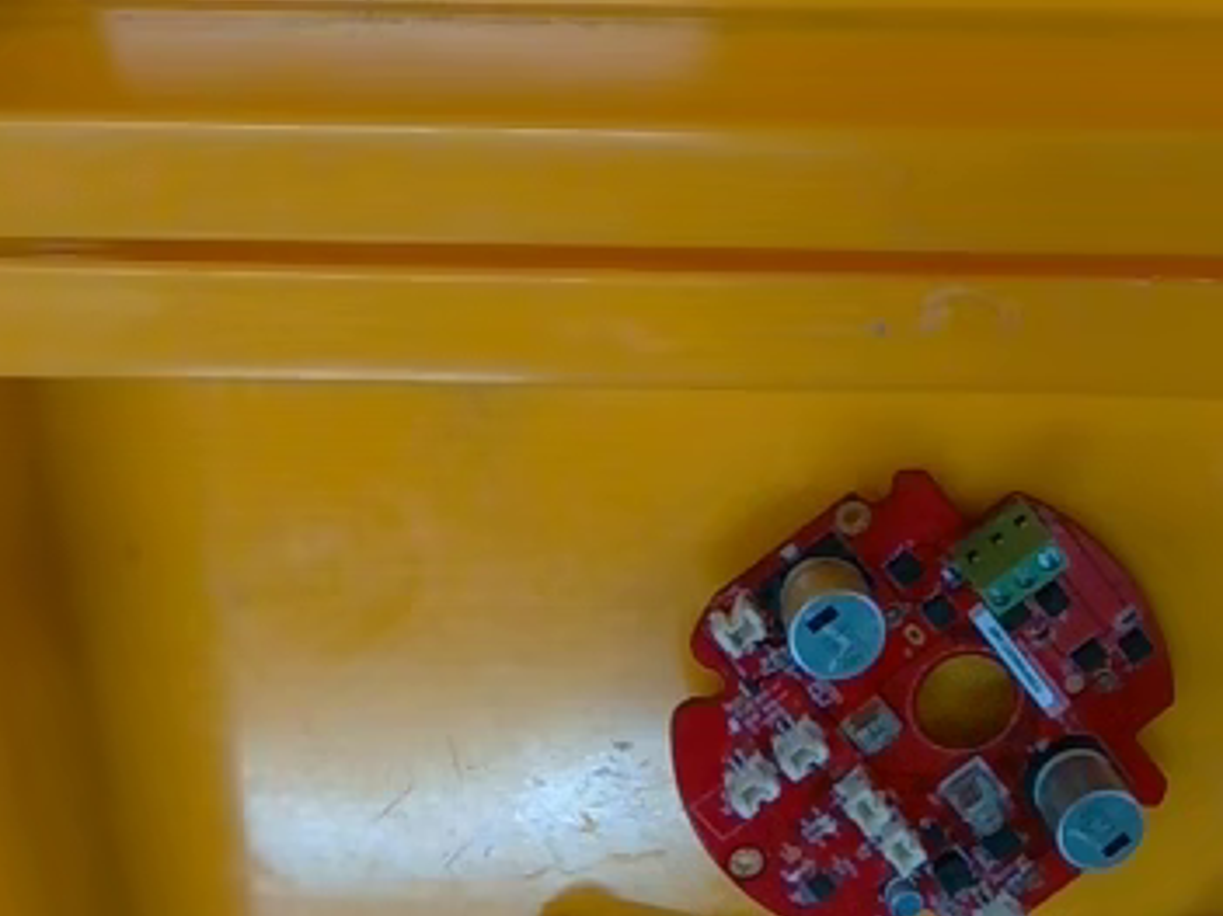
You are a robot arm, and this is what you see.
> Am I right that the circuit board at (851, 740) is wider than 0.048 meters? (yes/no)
Yes.
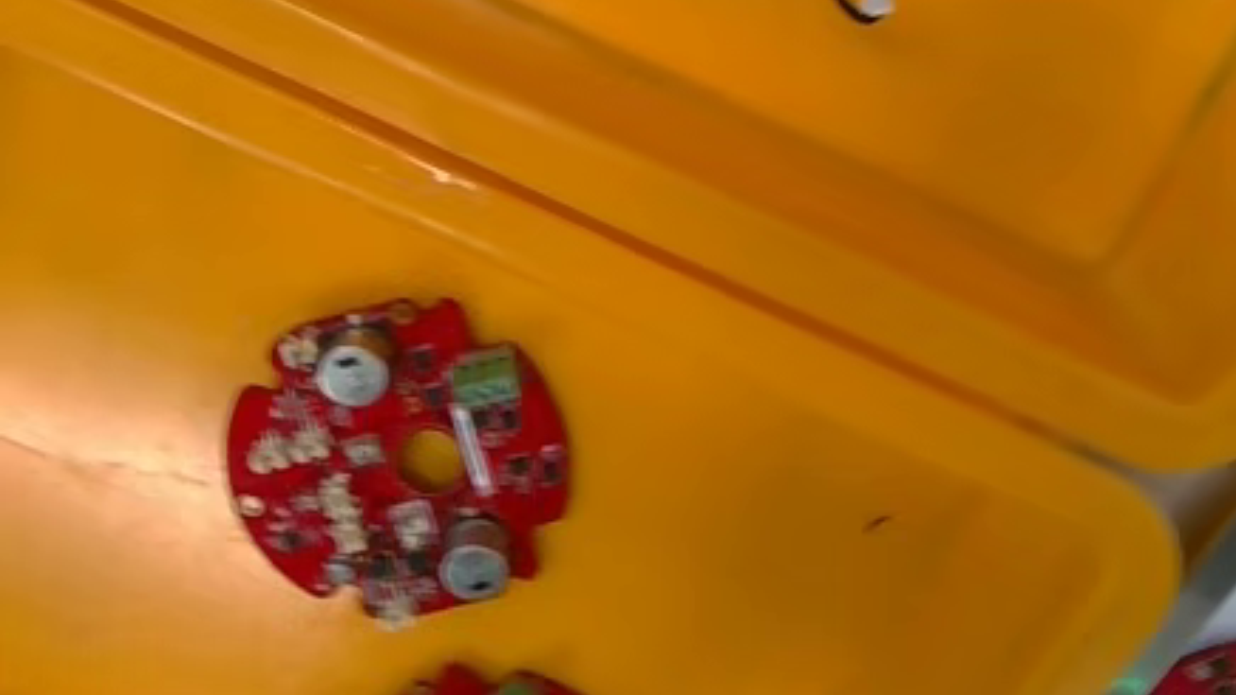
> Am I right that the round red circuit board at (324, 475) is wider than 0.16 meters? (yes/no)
No.
